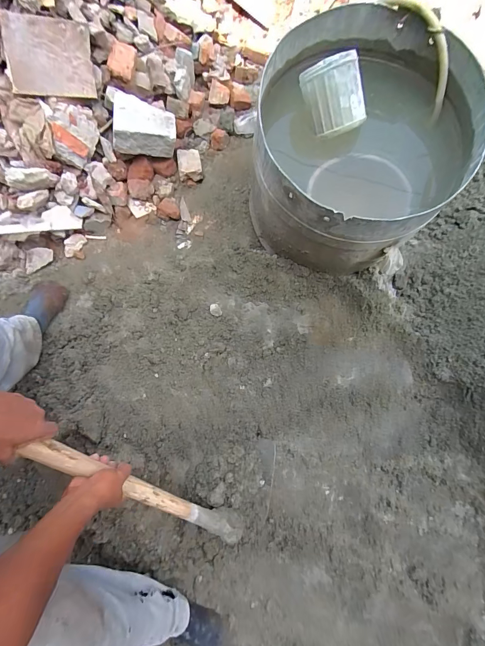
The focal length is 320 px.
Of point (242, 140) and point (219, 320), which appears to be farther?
point (242, 140)

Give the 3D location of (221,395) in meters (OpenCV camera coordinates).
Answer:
(-0.063, 0.220, 0.975)

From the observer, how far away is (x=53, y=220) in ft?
3.573

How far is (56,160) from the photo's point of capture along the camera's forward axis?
1.054 meters

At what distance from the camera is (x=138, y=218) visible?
3.880ft

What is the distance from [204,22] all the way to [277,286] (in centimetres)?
107.1

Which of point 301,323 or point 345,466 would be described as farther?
point 301,323

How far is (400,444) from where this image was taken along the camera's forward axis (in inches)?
37.74

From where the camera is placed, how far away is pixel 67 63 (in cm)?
100.5

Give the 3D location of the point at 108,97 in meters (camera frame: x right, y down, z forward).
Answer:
(-0.443, -0.744, 1.097)

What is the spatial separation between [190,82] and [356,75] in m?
0.743

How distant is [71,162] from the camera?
1.069 metres

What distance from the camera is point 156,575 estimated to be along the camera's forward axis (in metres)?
0.847

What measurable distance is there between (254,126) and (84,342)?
99.0 centimetres

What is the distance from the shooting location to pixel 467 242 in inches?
41.26

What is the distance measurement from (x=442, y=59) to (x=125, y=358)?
1144 millimetres

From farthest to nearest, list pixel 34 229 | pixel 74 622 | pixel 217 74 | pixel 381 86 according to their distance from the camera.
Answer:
1. pixel 217 74
2. pixel 34 229
3. pixel 381 86
4. pixel 74 622

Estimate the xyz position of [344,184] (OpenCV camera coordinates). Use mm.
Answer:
(302, -410, 976)

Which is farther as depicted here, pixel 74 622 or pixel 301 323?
pixel 301 323

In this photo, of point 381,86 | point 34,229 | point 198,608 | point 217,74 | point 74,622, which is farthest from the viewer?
point 217,74

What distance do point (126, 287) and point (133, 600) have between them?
33.95 inches

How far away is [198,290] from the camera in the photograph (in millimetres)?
1128

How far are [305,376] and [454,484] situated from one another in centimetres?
51.7
